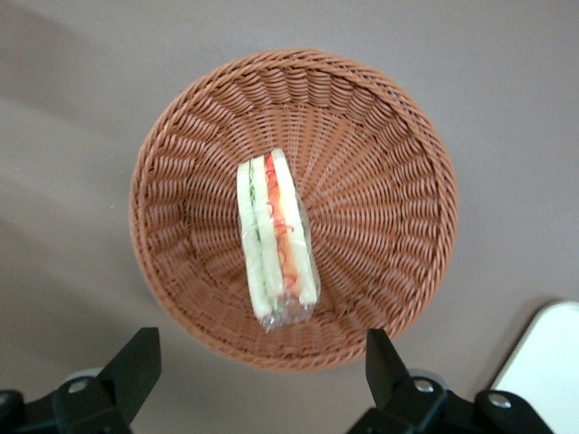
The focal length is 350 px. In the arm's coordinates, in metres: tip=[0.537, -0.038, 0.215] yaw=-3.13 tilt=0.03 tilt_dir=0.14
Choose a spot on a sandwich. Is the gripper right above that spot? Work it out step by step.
Sandwich: at (276, 239)
Spot straight below the gripper: (278, 269)
Error right in the picture ≈ -0.002 m
Error up in the picture ≈ 0.019 m
Picture right, in the arm's axes = (cos(yaw), sin(yaw)) = (cos(-3.13), sin(-3.13)) = (-1.000, -0.012)
Picture up, in the arm's axes = (-sin(yaw), cos(yaw)) = (0.012, -1.000)
Move = error right × picture right + error up × picture up = -0.002 × (-1.000, -0.012) + 0.019 × (0.012, -1.000) = (0.002, -0.019) m
Goal = tip + move = (0.537, -0.038) + (0.002, -0.019) = (0.539, -0.057) m
Distance to move = √(0.002² + (-0.019)²) = 0.019 m
Lined up (within 0.02 m)? 0.019 < 0.02, so yes
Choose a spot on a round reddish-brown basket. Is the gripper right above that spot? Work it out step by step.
Round reddish-brown basket: at (380, 208)
Spot straight below the gripper: (278, 269)
Error right in the picture ≈ 0.097 m
Error up in the picture ≈ 0.032 m
Picture right, in the arm's axes = (cos(yaw), sin(yaw)) = (cos(-3.13), sin(-3.13)) = (-1.000, -0.012)
Picture up, in the arm's axes = (-sin(yaw), cos(yaw)) = (0.012, -1.000)
Move = error right × picture right + error up × picture up = 0.097 × (-1.000, -0.012) + 0.032 × (0.012, -1.000) = (-0.097, -0.033) m
Goal = tip + move = (0.537, -0.038) + (-0.097, -0.033) = (0.440, -0.071) m
Distance to move = √((-0.097)² + (-0.033)²) = 0.102 m
Lined up (within 0.02 m)? 0.102 ≥ 0.02, so no
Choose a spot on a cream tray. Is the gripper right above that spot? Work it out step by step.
Cream tray: at (547, 363)
Spot straight below the gripper: (278, 269)
Error right in the picture ≈ 0.295 m
Error up in the picture ≈ -0.148 m
Picture right, in the arm's axes = (cos(yaw), sin(yaw)) = (cos(-3.13), sin(-3.13)) = (-1.000, -0.012)
Picture up, in the arm's axes = (-sin(yaw), cos(yaw)) = (0.012, -1.000)
Move = error right × picture right + error up × picture up = 0.295 × (-1.000, -0.012) + (-0.148) × (0.012, -1.000) = (-0.297, 0.144) m
Goal = tip + move = (0.537, -0.038) + (-0.297, 0.144) = (0.240, 0.106) m
Distance to move = √((-0.297)² + 0.144²) = 0.330 m
Lined up (within 0.02 m)? 0.330 ≥ 0.02, so no
